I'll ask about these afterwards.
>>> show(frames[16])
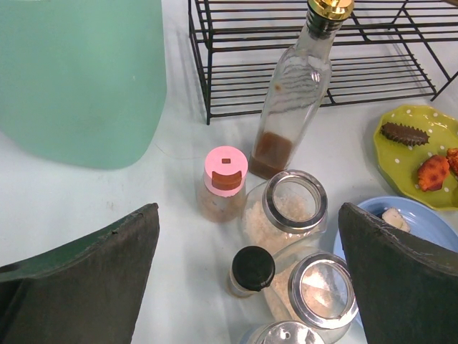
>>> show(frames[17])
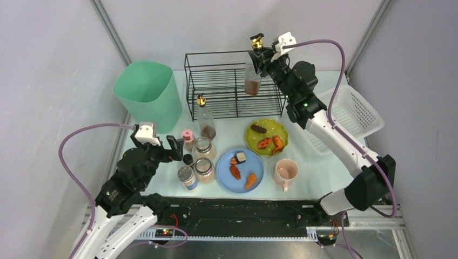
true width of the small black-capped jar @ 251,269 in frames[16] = 0.043m.
